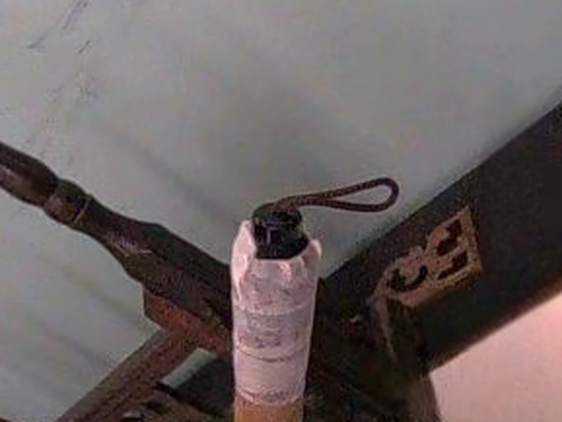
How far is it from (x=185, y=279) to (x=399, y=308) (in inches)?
4.71

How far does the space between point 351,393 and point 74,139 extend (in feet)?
0.573

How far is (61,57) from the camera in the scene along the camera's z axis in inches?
12.52

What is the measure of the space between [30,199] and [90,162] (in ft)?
0.468

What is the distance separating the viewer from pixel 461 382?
291mm

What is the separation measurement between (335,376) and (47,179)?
11.5cm

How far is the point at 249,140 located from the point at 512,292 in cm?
13.1

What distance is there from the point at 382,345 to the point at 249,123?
0.114 m

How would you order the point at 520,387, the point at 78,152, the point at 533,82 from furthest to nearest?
the point at 78,152
the point at 533,82
the point at 520,387

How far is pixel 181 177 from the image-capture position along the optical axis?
1.196 feet

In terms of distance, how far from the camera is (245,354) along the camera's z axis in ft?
0.451

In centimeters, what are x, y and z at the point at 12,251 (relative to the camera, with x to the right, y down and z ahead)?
(-14.3, 2.2, 39.8)

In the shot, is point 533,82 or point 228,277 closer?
point 228,277

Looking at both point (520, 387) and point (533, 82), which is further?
point (533, 82)

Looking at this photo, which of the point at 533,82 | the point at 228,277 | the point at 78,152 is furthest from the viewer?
the point at 78,152

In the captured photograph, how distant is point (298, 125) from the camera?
1.132 feet

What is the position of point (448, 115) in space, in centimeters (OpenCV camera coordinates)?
(7.3, -4.2, 34.2)

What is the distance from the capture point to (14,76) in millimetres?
324

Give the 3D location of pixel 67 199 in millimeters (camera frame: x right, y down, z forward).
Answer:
(-63, -3, 221)

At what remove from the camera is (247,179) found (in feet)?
1.200

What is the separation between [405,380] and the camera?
0.293m

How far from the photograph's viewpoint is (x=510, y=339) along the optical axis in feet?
0.926

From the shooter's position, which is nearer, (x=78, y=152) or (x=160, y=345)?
(x=160, y=345)
